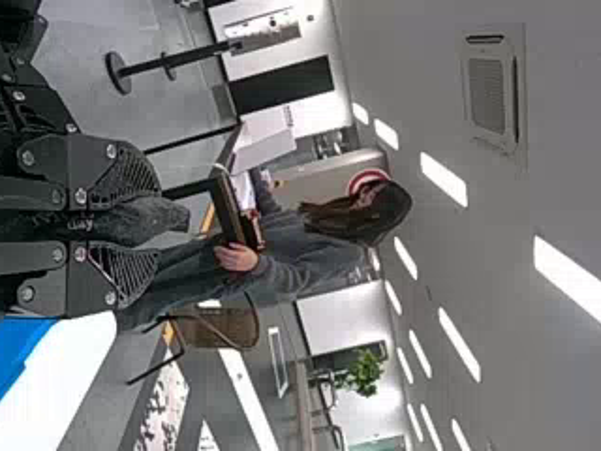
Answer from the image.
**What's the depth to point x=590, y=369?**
280.7 centimeters.

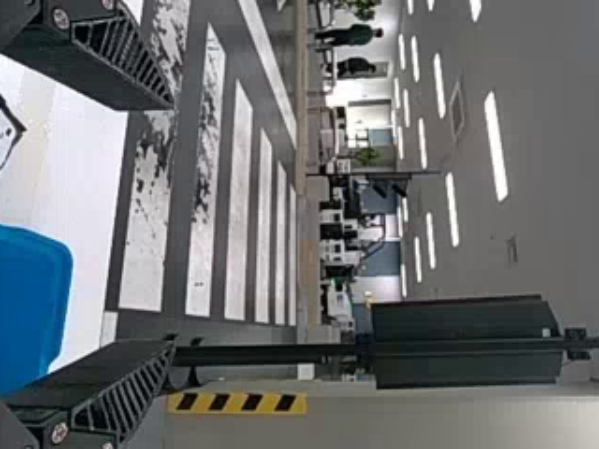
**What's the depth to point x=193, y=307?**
278.9 centimeters.

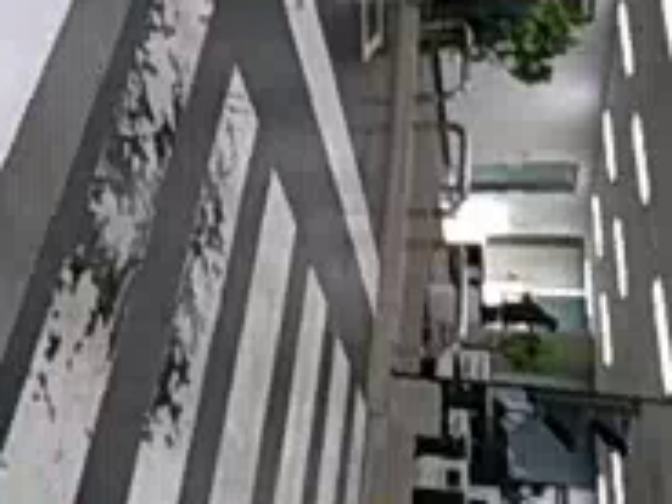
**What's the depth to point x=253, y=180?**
367.5 centimeters.

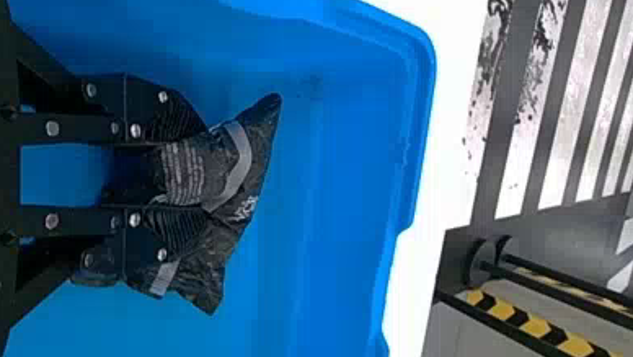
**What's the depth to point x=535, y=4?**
179.2 centimeters.

